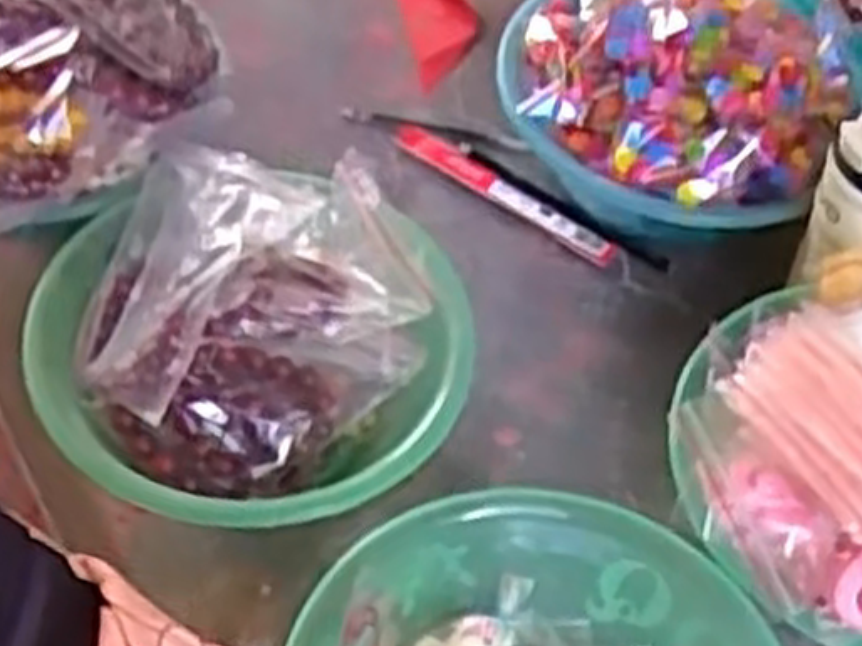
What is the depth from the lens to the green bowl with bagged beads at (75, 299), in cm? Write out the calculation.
Edge pixels: (20, 364), (476, 364)
Actual size parallel to the image plane ≈ 25.2 cm
Size in pixels = 476 - 20 = 456 px
Focal length ≈ 1340 px
Distance from the camera = focal length · actual size / size in pixels = 1340 · 25.2 / 456 = 74.1 cm
